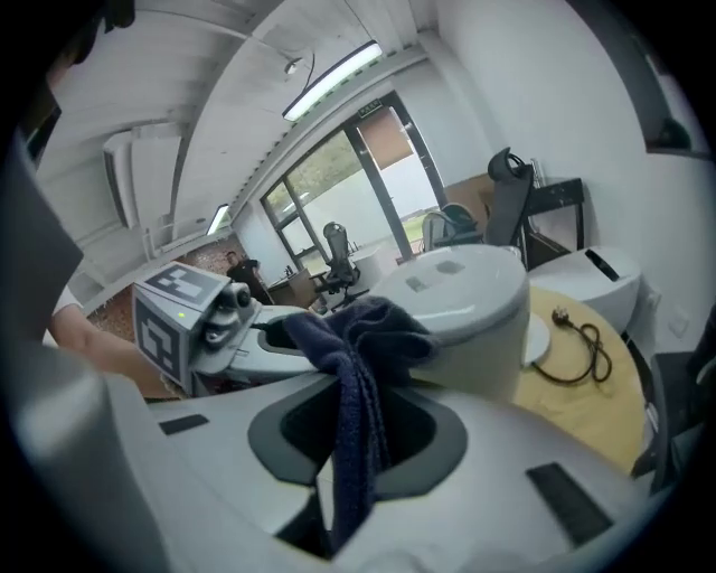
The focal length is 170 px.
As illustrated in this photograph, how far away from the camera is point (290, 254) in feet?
12.376

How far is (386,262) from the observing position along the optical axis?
245.2 cm

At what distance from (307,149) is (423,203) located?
2.165 metres

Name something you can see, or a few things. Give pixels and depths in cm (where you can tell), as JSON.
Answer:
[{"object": "cloth", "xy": [351, 335], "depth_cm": 10.1}, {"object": "kettle", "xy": [476, 301]}]

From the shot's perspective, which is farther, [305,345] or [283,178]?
[283,178]

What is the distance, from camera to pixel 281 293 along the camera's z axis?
2640 millimetres

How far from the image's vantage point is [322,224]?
3.091 meters

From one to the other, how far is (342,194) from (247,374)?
9.851ft

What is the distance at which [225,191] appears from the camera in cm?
257.1

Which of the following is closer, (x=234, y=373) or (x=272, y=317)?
(x=234, y=373)

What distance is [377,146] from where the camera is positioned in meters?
2.053

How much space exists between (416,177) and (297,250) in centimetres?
285.4

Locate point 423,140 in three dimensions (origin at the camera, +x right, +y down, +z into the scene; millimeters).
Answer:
(780, -1779, 1651)

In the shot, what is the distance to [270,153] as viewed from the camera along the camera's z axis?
228.4cm

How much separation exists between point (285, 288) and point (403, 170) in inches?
98.13

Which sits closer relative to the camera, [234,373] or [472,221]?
[234,373]

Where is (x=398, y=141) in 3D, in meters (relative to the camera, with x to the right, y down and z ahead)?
(0.533, -1.988, 1.920)

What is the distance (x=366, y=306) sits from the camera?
108 mm
